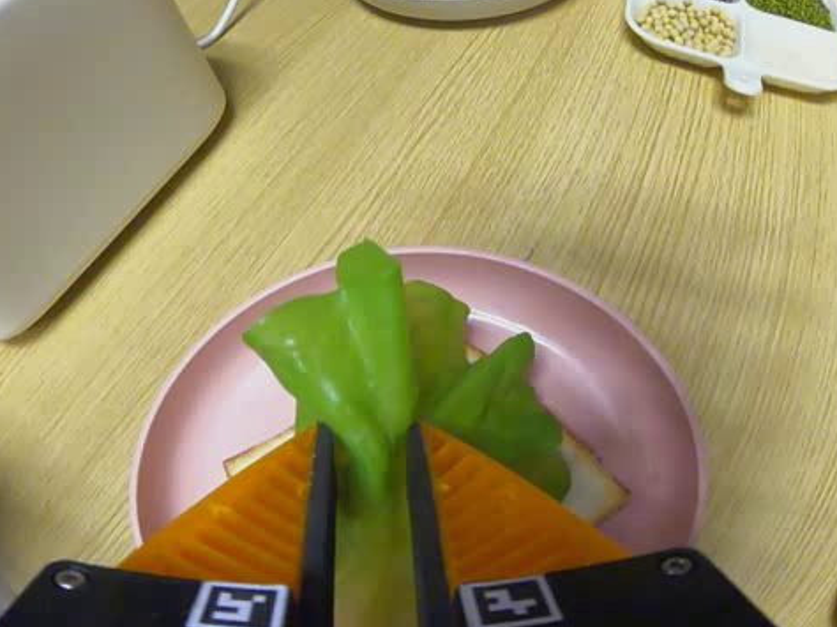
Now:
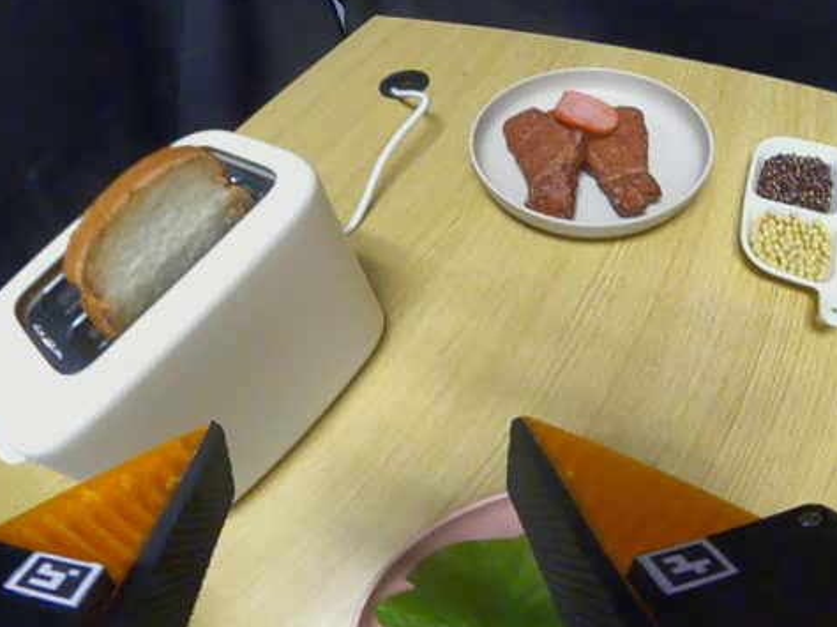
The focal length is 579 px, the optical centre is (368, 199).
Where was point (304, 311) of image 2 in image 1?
[110, 54]
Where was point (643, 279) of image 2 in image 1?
[515, 58]
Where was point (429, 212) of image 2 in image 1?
[294, 18]
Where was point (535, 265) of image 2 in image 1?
[397, 51]
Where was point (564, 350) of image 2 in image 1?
[420, 124]
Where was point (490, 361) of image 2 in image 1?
[337, 138]
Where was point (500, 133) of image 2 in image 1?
out of view
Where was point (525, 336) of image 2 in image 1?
[378, 114]
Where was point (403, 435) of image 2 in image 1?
[235, 218]
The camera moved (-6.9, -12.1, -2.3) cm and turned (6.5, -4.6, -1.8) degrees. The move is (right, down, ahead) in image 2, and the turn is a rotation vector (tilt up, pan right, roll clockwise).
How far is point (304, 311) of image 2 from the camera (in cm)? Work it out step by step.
Match in image 1: (110, 54)
Lens distortion: too large to triangulate
Depth ≈ 29.4 cm
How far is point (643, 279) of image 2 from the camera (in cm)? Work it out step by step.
Match in image 1: (515, 58)
Lens distortion: too large to triangulate
Depth ≈ 36.7 cm
